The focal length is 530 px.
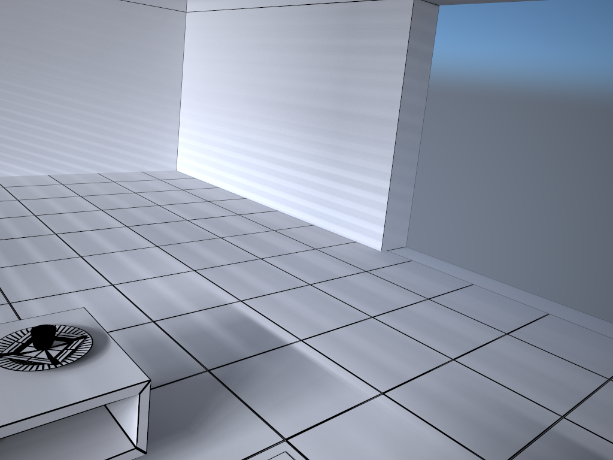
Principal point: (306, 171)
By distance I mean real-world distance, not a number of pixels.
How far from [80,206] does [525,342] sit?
4.17 metres

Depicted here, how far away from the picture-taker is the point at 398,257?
15.3 ft

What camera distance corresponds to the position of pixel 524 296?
13.2 ft

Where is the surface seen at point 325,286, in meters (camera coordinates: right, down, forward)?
(0.14, 0.83, 3.81)

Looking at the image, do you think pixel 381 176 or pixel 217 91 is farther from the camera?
pixel 217 91

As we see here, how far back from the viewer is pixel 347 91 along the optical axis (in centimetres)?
503

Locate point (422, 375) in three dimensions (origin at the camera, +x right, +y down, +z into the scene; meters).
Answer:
(0.60, 1.06, 2.74)

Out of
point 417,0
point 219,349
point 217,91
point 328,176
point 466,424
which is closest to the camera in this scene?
point 466,424

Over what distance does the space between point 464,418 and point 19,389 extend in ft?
6.02

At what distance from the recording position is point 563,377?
287cm

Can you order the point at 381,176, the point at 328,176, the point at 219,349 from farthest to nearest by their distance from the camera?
the point at 328,176 → the point at 381,176 → the point at 219,349

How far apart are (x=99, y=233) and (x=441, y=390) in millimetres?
3097

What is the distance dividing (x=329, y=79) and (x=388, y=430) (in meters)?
3.57

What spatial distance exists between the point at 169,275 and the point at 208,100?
11.9 feet

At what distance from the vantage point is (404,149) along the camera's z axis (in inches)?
186

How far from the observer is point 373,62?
4776mm

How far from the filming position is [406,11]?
14.7 feet

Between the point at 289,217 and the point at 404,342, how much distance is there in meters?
2.74

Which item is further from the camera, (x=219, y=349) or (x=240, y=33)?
(x=240, y=33)

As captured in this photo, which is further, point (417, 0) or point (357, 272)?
point (417, 0)

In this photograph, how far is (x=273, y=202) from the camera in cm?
594

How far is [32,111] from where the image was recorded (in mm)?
6231

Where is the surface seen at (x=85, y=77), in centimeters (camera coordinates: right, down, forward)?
(-275, -116, 656)
